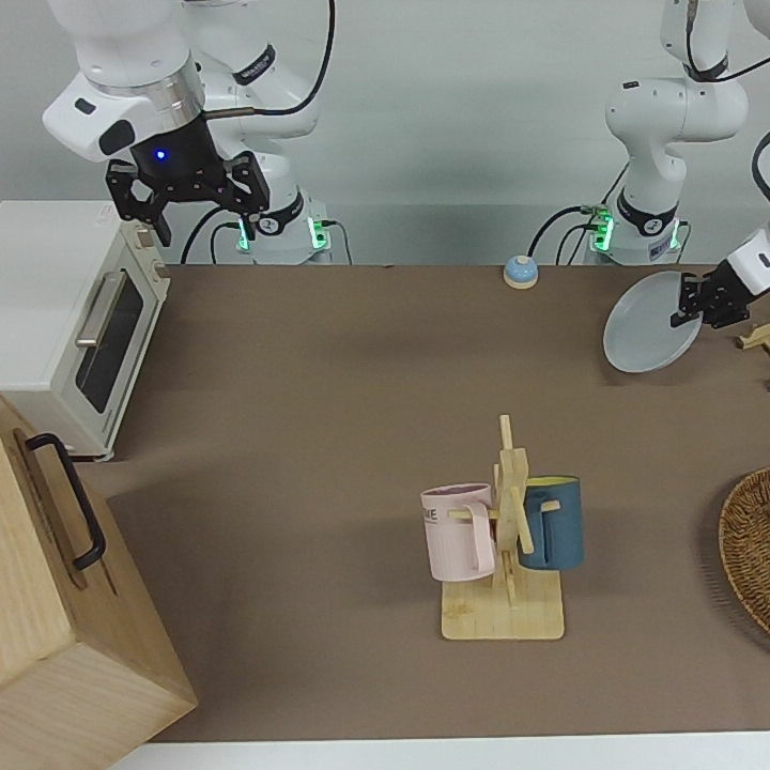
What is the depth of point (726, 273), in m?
0.928
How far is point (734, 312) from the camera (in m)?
1.007
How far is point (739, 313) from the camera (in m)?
1.003
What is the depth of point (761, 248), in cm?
86.1
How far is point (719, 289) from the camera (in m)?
0.959
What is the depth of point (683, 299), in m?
0.988
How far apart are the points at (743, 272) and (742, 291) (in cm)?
7.5
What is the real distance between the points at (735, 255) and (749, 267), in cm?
2.5
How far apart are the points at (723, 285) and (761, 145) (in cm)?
18.8
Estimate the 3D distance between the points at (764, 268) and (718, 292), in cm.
11.5
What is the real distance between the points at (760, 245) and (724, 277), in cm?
7.8
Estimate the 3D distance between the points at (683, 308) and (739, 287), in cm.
10.0
